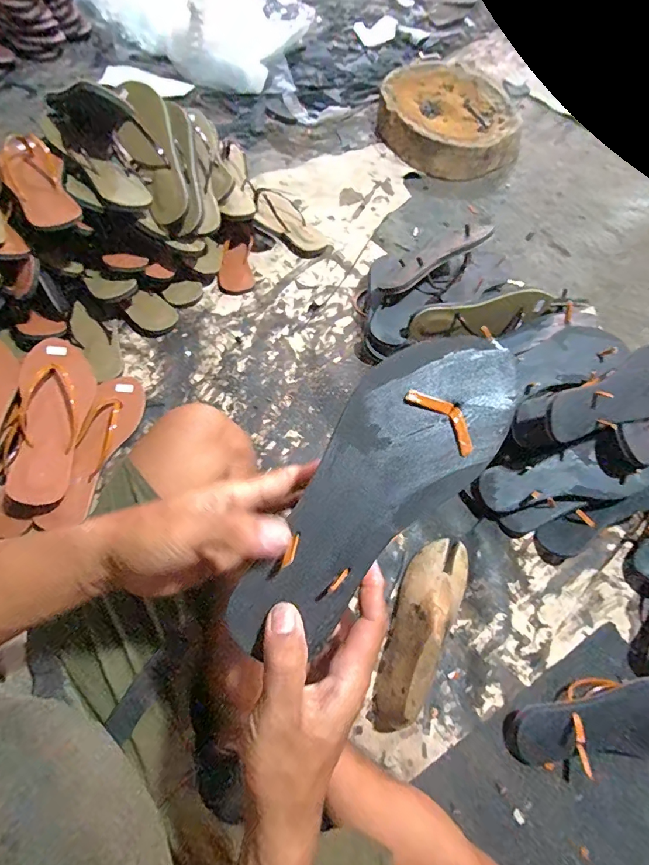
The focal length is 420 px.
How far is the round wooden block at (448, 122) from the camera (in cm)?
108.6
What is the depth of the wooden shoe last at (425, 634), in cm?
54.5
